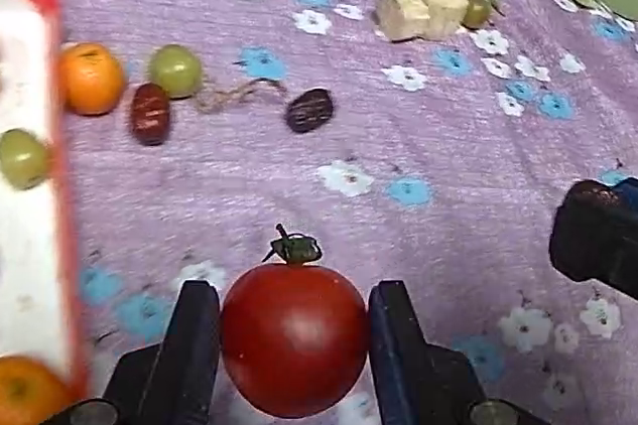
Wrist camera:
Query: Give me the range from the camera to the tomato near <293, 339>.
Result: Looks like 0.114 m.
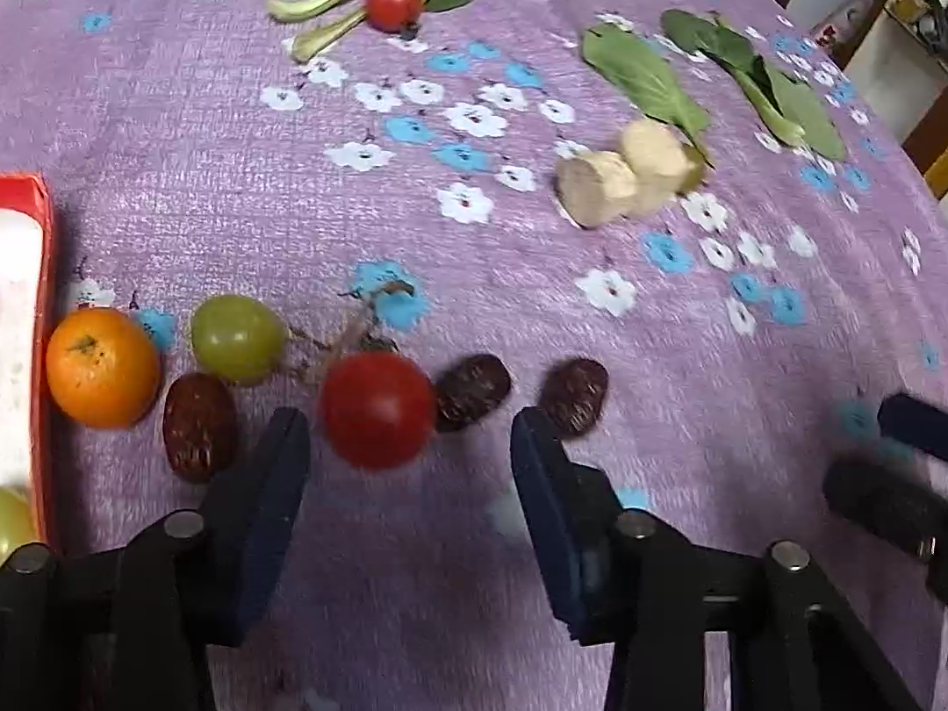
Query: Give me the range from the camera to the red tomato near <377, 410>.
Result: Looks like 0.137 m.
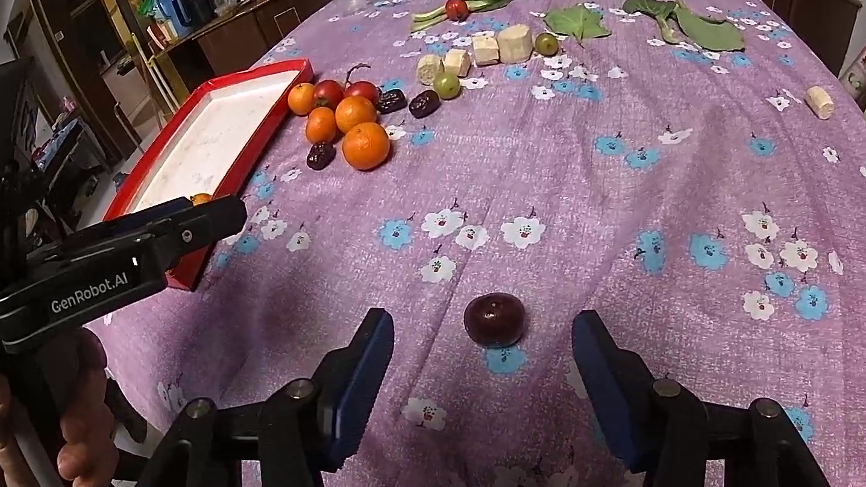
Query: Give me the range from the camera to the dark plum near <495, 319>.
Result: Looks like 0.161 m.
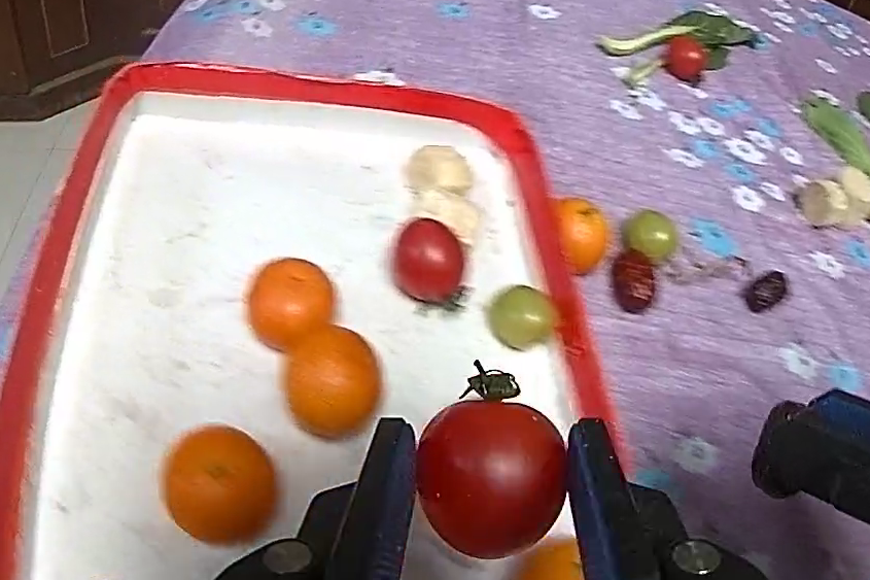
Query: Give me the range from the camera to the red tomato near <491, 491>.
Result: Looks like 0.115 m.
